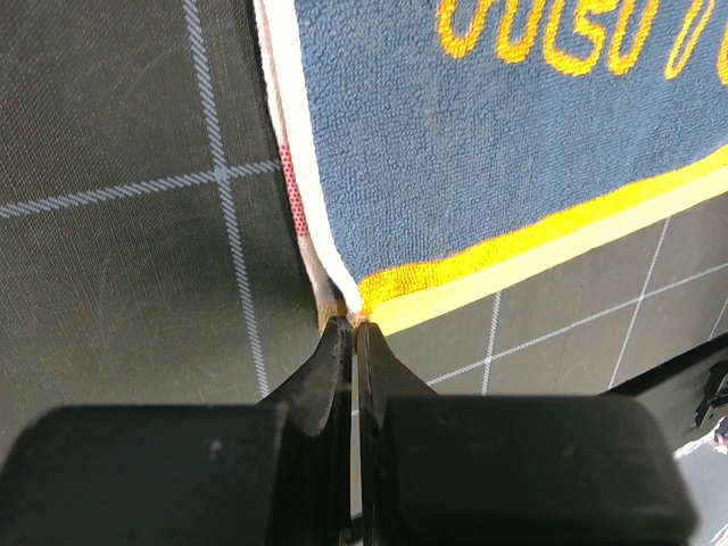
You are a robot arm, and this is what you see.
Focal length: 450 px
Is the spot at pixel (633, 33) at a shallower depth than the spot at pixel (349, 34)?
No
the spot at pixel (279, 73) vs the spot at pixel (262, 232), which is further away
The spot at pixel (262, 232)
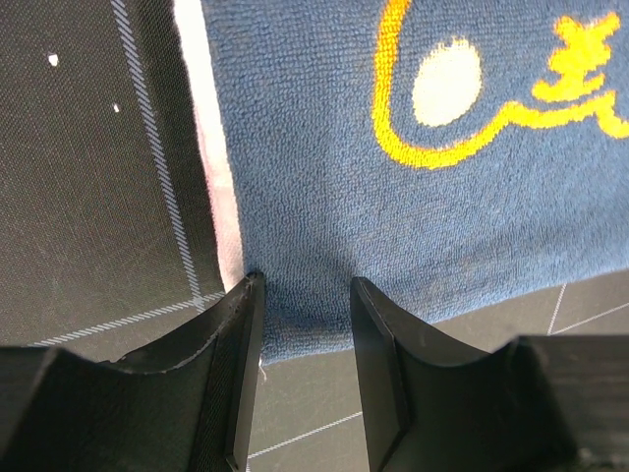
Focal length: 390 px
Is the spot at pixel (203, 355) at a shallower depth than the spot at pixel (371, 378)?
Yes
the spot at pixel (195, 179) vs the spot at pixel (529, 278), which is further away
The spot at pixel (529, 278)
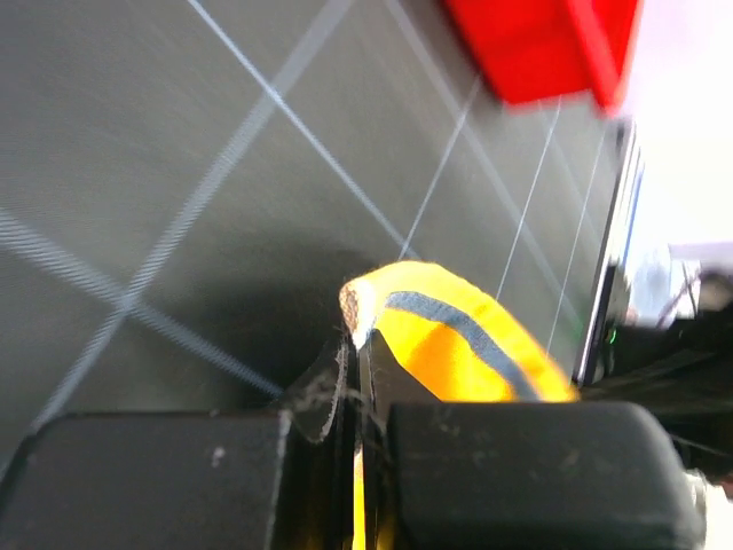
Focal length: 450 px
Is the spot at pixel (308, 156) at a shallower depth than the spot at pixel (514, 179)?
Yes
the spot at pixel (569, 499) vs the spot at pixel (664, 46), which is further away
The spot at pixel (664, 46)
